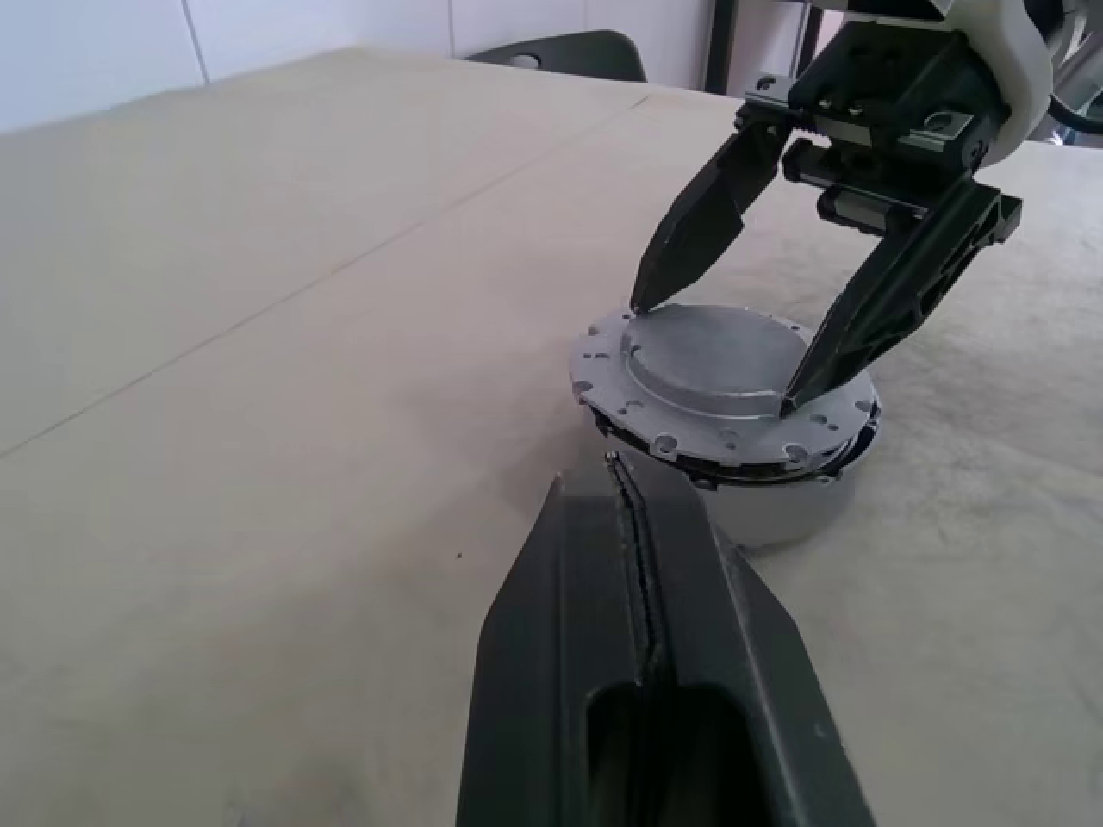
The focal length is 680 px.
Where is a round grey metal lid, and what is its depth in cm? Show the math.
Pixel: (686, 378)
Edges: (573, 358), (870, 418)
Apparent size = sqrt((870 - 573)^2 + (418 - 358)^2) = 303 px
Physical size ≈ 9.0 cm
Depth = focal length * physical size / apparent size = 680 * 9.0 / 303 = 20.2 cm
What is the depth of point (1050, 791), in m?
0.141
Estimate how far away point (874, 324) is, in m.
0.170
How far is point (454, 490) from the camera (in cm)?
21.2
